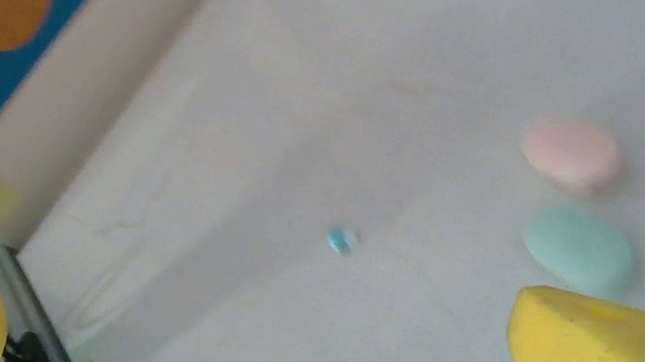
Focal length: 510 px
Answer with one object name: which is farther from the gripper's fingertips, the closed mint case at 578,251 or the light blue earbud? The light blue earbud.
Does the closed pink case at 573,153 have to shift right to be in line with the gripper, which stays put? No.
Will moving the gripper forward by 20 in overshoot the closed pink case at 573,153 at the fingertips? Yes.
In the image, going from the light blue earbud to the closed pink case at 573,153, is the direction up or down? Up.
